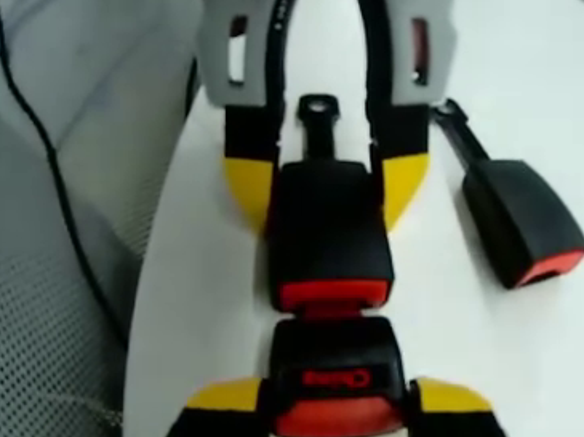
Query: distance camera the surface at (578, 365)
I need it in metres.
Result: 0.116m
Query: Depth reading at the surface at (196, 207) (metres)?
Result: 0.182m
Query: Tell me: the surface at (500, 178) or the surface at (293, 149), which is nearer the camera?
Result: the surface at (500, 178)
